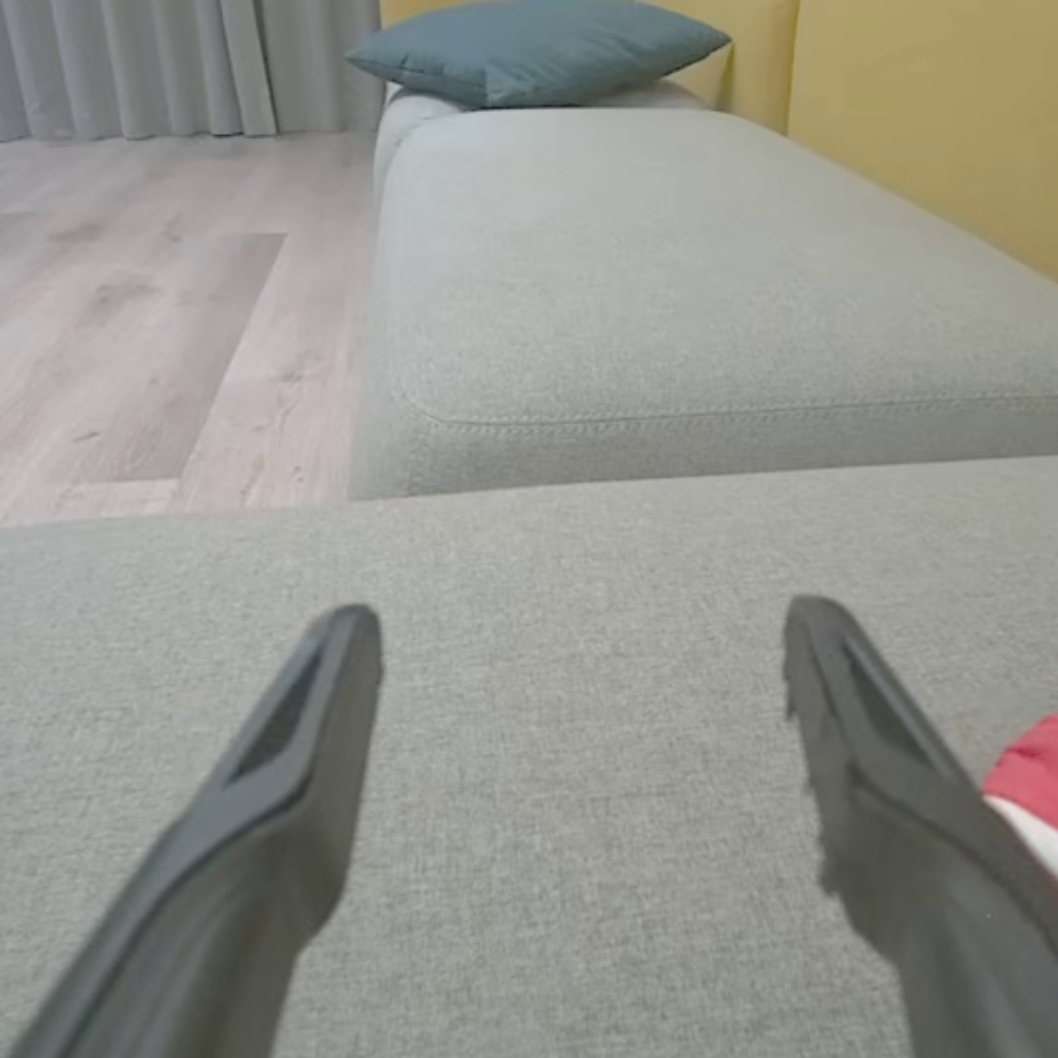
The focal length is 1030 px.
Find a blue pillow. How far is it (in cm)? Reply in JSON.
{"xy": [551, 45], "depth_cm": 159.2}
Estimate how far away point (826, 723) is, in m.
0.09
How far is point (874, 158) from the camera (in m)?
1.26
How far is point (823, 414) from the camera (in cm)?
62.9
